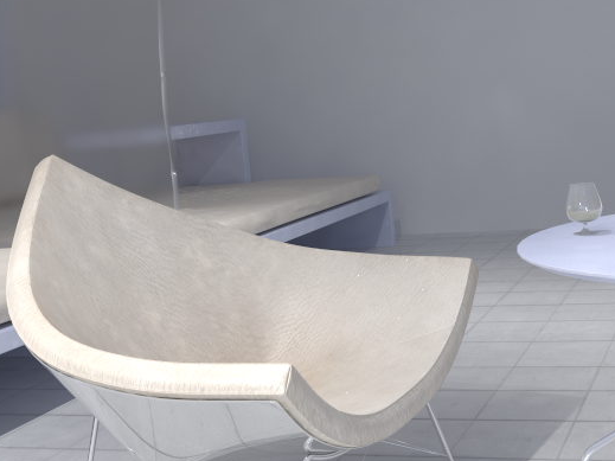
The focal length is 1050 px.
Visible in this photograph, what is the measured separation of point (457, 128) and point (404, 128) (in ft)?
1.04

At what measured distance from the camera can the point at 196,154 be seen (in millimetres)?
5973

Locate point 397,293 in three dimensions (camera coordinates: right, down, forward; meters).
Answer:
(0.19, 0.13, 2.18)

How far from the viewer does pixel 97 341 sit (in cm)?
185

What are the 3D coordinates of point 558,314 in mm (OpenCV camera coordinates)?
(877, 296, 3626)

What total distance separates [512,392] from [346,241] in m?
3.01

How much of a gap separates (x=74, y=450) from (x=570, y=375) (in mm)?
1322

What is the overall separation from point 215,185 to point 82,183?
12.2 feet

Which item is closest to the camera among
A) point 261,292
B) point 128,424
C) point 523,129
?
point 128,424

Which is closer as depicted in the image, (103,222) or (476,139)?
(103,222)

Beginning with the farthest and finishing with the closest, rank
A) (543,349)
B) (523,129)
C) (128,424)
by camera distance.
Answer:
(523,129) → (543,349) → (128,424)

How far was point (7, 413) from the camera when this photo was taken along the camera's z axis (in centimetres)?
317

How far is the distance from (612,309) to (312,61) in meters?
3.00

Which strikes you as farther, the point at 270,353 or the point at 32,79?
the point at 32,79

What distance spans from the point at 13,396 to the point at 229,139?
2757mm

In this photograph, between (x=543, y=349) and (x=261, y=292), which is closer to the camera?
(x=261, y=292)

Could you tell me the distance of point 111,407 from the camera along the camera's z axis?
5.27 feet

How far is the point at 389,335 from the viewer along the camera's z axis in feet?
6.90

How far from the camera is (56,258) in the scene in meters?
1.91

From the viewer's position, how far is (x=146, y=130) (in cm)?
363

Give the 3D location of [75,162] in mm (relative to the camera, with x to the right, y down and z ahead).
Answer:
(-812, -241, 3805)

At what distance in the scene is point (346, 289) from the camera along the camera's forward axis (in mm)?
2235

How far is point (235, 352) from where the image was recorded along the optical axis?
215 cm
